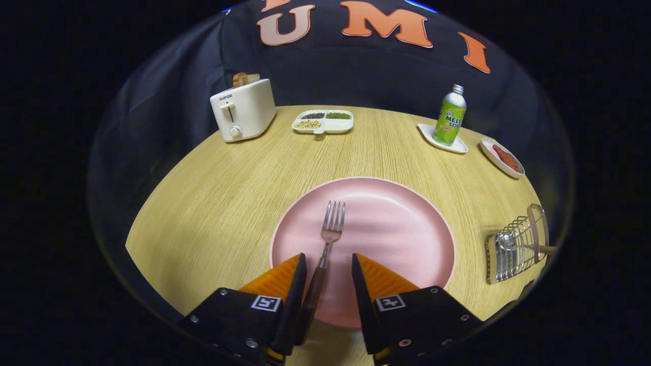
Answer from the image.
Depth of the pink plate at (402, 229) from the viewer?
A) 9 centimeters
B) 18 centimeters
B) 18 centimeters
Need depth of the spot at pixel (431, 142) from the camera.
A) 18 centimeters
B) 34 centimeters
B) 34 centimeters
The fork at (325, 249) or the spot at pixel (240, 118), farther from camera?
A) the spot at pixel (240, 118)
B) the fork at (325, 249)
A) the spot at pixel (240, 118)
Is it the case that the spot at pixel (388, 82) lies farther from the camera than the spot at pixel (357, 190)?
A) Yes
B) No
A) Yes
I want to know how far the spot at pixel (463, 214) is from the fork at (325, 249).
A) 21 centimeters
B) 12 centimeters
A) 21 centimeters
